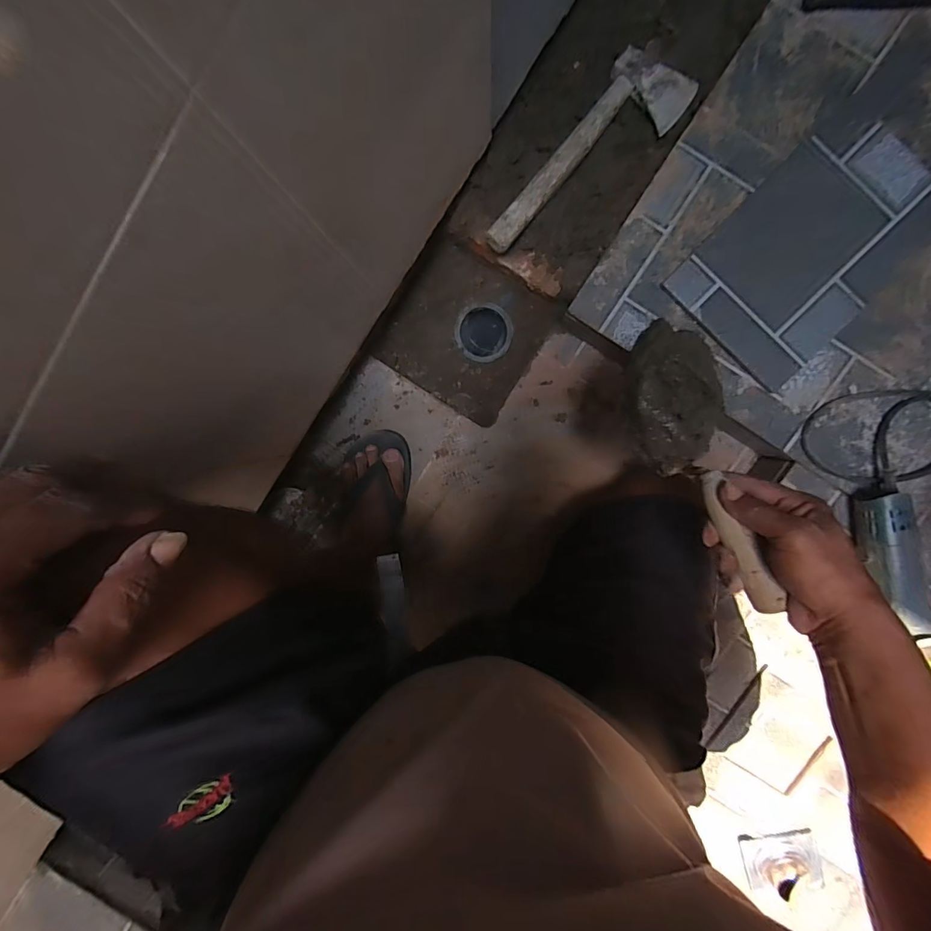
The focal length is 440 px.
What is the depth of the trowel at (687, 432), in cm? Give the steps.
Edges: (667, 321), (755, 609)
Actual size ≈ 28.4 cm
Size in pixels = √((755 - 667)² + (609 - 321)²) = 301 px
Distance from the camera = focal length × actual size / size in pixels = 440 × 28.4 / 301 = 41.5 cm
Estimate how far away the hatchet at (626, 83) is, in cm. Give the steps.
Edges: (648, 55), (498, 253)
Actual size ≈ 33.2 cm
Size in pixels = √((648 - 498)² + (253 - 55)²) = 248 px
Distance from the camera = focal length × actual size / size in pixels = 440 × 33.2 / 248 = 58.9 cm
